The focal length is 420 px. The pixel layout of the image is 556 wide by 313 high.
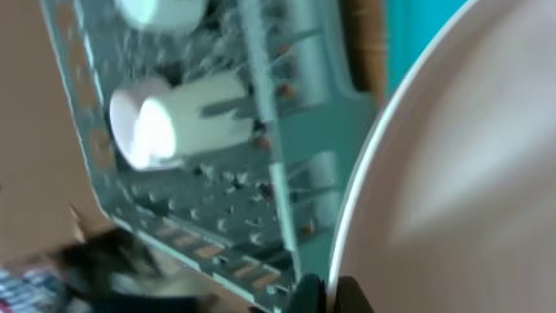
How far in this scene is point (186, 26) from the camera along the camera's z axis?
421 millimetres

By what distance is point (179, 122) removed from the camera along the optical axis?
0.38 m

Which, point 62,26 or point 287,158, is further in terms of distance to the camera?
point 62,26

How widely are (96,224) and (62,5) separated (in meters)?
0.40

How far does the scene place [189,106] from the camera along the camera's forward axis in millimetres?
384

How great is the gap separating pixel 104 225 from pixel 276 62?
69.0cm

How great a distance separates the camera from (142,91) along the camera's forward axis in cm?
49.3

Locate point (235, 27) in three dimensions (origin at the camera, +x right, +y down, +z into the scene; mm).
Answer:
(-40, -126, 415)

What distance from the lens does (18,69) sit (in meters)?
0.73

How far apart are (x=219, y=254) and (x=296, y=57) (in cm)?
25.4

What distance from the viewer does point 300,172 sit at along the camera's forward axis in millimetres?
310

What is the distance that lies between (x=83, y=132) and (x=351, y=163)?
0.51 m

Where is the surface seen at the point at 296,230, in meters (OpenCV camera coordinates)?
(0.015, 0.055, 0.311)

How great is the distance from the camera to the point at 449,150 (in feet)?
0.36

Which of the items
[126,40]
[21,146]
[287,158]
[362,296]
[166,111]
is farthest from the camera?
[21,146]

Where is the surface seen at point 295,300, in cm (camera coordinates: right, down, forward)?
(0.3, 2.7, 8.0)

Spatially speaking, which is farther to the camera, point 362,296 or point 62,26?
point 62,26

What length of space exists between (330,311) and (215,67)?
41.4cm

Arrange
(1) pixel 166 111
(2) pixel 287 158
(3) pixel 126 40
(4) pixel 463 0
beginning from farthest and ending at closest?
(3) pixel 126 40
(1) pixel 166 111
(2) pixel 287 158
(4) pixel 463 0

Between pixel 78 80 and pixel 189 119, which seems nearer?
pixel 189 119

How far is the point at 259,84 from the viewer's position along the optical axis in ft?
0.92

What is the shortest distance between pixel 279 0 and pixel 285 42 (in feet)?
0.09

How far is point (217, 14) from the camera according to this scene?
42.2cm
